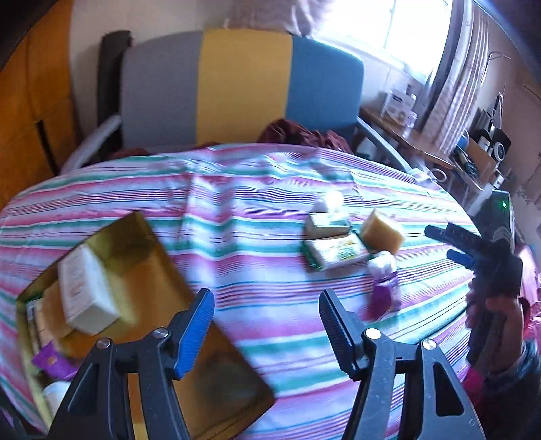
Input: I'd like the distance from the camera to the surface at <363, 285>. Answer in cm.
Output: 28.2 centimeters.
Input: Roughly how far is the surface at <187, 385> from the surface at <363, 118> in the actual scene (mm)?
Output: 1427 millimeters
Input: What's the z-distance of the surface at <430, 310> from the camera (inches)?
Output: It's 10.3 inches away.
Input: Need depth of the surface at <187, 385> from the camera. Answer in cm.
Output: Looks like 16.9 centimeters.
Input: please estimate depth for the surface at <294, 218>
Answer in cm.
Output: Somewhere near 34.2 centimeters.
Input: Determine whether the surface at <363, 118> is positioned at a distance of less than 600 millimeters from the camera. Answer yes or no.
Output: No
